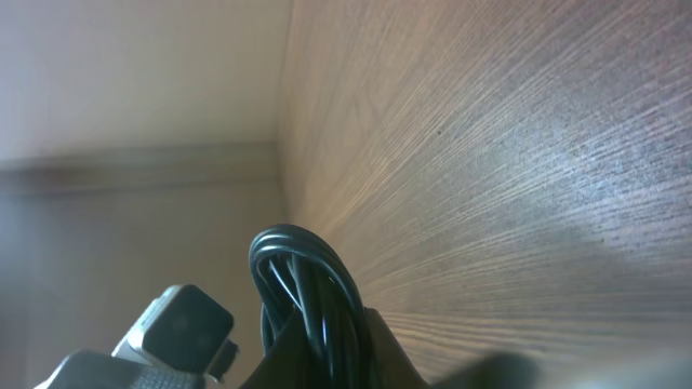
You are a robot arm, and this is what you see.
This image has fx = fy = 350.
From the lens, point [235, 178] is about 95.5 cm away.
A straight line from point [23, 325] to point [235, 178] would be 56.6 cm long.
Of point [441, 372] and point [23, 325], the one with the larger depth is point [23, 325].
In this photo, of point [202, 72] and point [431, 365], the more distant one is point [202, 72].
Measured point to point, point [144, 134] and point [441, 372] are 86.0 cm apart.
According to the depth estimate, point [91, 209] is 86.3 cm from the camera.
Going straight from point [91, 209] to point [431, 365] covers 91.1 cm.
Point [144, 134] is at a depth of 85.5 cm.
